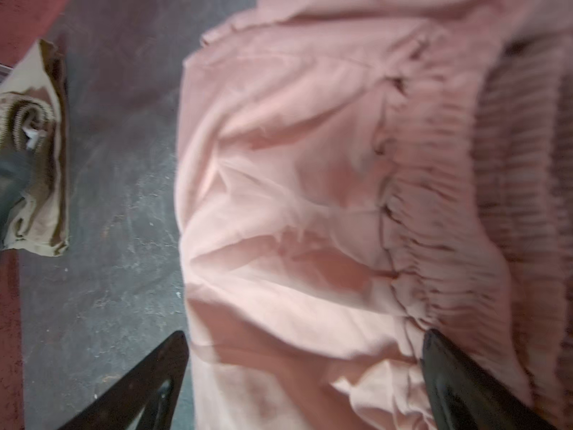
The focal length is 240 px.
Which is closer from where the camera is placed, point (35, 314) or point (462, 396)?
point (462, 396)

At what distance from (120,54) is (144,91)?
0.249ft

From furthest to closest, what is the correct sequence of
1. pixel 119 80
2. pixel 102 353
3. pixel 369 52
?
pixel 102 353
pixel 119 80
pixel 369 52

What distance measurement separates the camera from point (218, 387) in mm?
158

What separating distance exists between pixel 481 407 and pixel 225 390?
139mm

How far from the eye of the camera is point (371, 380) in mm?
125

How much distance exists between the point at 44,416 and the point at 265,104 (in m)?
0.662

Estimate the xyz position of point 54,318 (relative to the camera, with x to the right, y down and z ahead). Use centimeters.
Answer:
(-38.7, 16.2, 43.4)

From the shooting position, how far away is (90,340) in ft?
1.178

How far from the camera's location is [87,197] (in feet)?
1.177

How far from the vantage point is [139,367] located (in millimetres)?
77

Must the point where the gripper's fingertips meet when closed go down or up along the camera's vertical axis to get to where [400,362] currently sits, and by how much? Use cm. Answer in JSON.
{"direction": "down", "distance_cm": 2.2}

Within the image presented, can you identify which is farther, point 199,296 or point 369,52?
point 199,296

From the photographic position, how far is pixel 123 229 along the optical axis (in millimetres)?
306

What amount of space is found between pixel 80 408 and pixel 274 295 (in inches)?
16.90

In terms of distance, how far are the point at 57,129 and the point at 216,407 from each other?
17.72 inches

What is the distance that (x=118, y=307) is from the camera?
31.5 centimetres

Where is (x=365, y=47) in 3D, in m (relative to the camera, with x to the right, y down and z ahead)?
(0.035, -0.070, 0.105)

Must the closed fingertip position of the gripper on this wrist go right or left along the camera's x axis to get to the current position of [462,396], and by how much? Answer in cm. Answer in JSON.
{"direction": "right", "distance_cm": 4.8}

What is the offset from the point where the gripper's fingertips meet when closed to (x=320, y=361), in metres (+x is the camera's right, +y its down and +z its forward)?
(0.017, 0.036, 0.055)

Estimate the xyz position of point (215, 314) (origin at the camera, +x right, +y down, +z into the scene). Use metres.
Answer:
(-0.049, 0.065, 0.174)

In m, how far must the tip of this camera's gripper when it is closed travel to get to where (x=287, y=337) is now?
0.068

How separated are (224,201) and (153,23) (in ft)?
0.795

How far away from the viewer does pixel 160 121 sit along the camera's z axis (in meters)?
0.261

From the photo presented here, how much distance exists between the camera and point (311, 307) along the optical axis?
0.472 feet

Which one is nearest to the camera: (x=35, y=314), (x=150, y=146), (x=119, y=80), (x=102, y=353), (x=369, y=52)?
(x=369, y=52)

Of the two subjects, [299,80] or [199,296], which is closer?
[299,80]
